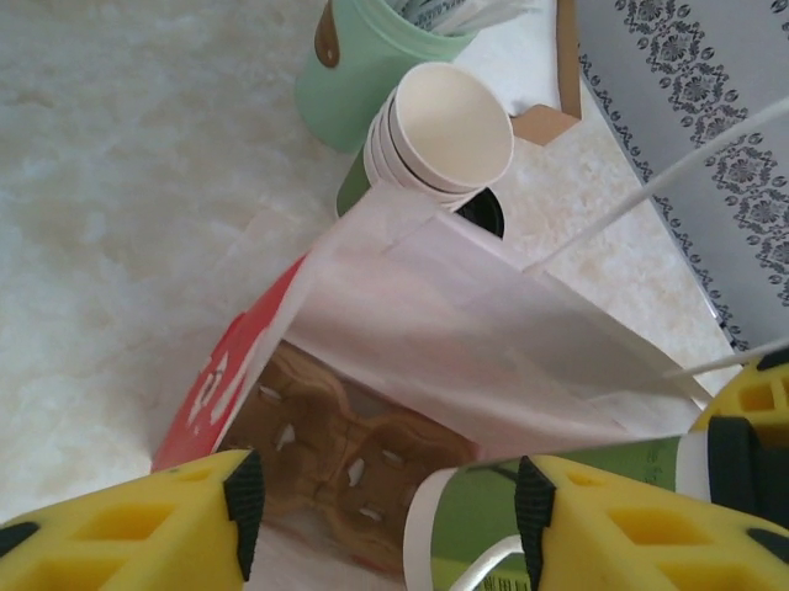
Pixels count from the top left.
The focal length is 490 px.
Q: A person stands in front of the camera, facing it. Which of their hands, left or right, is nearer to the black lid near (748, 474)?
(A) left
(B) right
A: A
Q: Suppose a light puff of air blows the cup near (367, 46) slightly toward the camera's left. Do the cup near (367, 46) and the black lid near (748, 474) end up closer together or further apart?
(A) closer together
(B) further apart
A: B
Q: If the camera faces along -z, as in OpenGL, which would have the larger z coordinate, the cup near (367, 46) or the black lid near (748, 474)?
(A) the black lid
(B) the cup
A: A
Q: Would a student be correct in claiming the camera is closer to the cup near (367, 46) than to the black lid near (748, 474)?
(A) yes
(B) no
A: B
